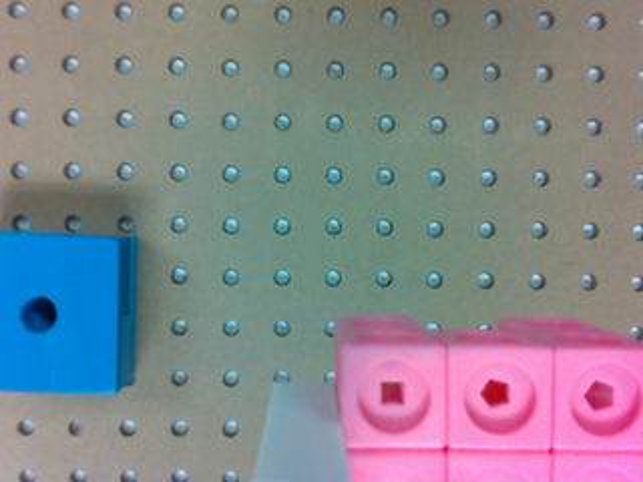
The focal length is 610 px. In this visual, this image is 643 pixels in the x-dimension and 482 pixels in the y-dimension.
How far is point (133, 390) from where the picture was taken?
12.11 inches

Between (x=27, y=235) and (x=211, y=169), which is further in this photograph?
(x=211, y=169)

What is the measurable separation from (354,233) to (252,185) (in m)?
0.06

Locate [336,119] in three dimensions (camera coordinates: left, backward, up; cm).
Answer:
(-0.7, -30.3, 5.9)

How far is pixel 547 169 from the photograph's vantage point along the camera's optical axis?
0.999 feet

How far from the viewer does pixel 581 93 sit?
30.3 cm

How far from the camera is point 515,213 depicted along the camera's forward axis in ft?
1.00

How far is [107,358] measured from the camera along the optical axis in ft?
0.91

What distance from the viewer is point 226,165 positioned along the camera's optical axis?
0.30 metres

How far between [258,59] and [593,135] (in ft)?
0.55

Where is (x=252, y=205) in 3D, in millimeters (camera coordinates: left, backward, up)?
(35, -304, 17)

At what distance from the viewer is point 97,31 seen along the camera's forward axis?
0.30 m

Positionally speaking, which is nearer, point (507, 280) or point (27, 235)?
point (27, 235)

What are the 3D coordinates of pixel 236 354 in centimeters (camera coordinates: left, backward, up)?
(4.3, -30.8, -5.7)

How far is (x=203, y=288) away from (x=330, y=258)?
65 mm

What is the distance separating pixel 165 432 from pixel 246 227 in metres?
0.11

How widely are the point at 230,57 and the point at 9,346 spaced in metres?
0.17

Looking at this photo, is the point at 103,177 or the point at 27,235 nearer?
the point at 27,235

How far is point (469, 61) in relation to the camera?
30.1 cm

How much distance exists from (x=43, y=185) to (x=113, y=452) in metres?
0.14

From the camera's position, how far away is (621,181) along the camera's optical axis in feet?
1.00
